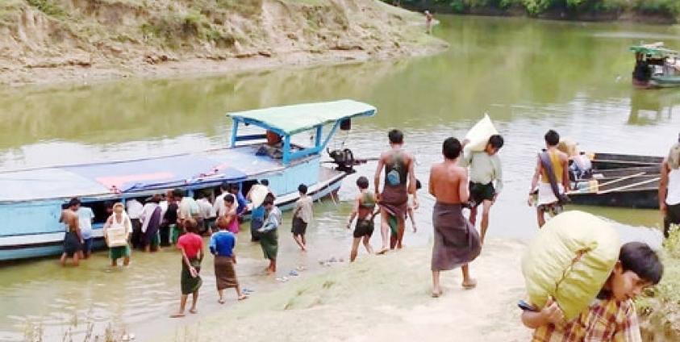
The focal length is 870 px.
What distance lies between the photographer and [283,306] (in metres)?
10.1

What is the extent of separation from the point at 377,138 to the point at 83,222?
12.0 meters

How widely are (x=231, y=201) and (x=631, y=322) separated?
29.2 feet

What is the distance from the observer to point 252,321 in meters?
9.07

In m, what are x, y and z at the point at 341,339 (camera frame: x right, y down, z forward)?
(0.02, 1.57, 8.09)

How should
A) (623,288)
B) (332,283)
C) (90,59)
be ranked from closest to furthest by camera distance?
(623,288) < (332,283) < (90,59)

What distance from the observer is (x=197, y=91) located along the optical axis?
31.8m

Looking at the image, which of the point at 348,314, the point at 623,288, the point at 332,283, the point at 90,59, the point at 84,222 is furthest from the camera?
the point at 90,59

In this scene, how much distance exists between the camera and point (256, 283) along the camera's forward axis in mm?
12305

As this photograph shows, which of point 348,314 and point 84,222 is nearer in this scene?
point 348,314

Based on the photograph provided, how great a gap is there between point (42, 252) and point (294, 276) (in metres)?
3.79

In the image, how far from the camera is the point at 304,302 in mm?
9867

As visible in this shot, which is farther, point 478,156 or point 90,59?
point 90,59

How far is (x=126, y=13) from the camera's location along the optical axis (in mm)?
34938

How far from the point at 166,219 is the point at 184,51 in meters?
23.5

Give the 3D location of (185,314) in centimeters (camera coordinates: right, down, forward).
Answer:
(-194, 181, 1088)

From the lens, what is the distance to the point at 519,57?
4744 centimetres

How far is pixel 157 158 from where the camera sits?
15.8 m

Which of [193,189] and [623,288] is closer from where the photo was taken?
[623,288]

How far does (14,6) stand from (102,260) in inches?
846

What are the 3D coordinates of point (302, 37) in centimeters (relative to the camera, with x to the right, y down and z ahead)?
(-183, -643, 4172)

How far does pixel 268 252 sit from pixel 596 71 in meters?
32.8

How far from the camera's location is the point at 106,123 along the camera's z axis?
999 inches
